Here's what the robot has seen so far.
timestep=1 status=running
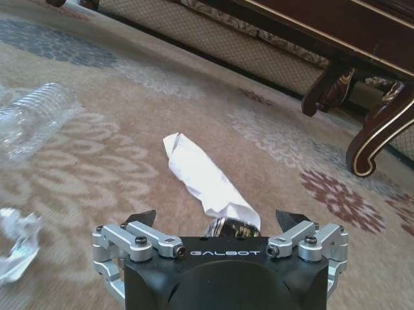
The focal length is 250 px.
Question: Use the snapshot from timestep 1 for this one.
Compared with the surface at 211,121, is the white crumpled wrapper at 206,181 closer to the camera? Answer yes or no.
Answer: Yes.

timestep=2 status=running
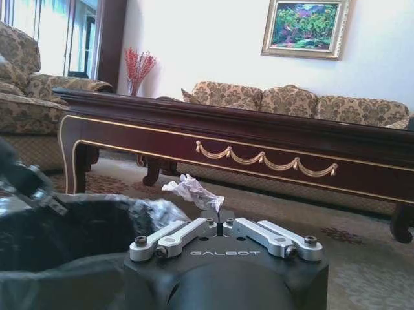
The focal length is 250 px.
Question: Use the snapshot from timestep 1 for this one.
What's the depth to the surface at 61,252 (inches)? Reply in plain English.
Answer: In camera coordinates, the surface at 61,252 has a depth of 9.4 in.

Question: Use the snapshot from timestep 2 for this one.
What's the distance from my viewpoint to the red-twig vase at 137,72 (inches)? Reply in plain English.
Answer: Relative to the camera, the red-twig vase at 137,72 sits at a depth of 122.1 in.

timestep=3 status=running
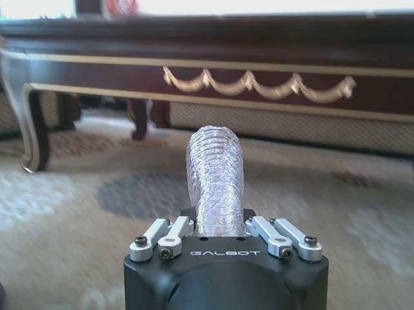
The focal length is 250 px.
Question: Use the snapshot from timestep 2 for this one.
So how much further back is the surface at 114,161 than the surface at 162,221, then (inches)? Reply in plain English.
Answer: How much farther the surface at 114,161 is than the surface at 162,221 from the camera: 82.1 in.

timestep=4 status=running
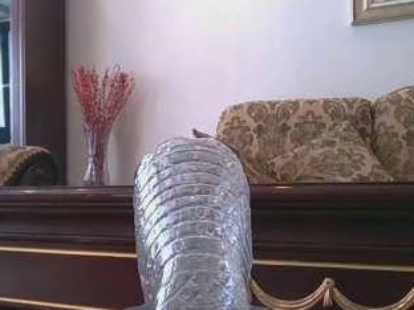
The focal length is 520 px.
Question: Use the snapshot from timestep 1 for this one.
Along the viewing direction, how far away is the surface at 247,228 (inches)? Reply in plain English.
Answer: The surface at 247,228 appears at a camera distance of 11.3 in.

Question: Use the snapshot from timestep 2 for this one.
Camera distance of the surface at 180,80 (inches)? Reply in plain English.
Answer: The distance from the camera to the surface at 180,80 comes out to 122.3 in.

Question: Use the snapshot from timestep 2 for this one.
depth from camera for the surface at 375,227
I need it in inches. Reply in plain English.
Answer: The image puts the surface at 375,227 at a depth of 61.0 in.

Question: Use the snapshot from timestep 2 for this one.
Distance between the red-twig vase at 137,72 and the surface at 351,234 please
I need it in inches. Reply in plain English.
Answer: The red-twig vase at 137,72 and the surface at 351,234 are 109.7 in apart.

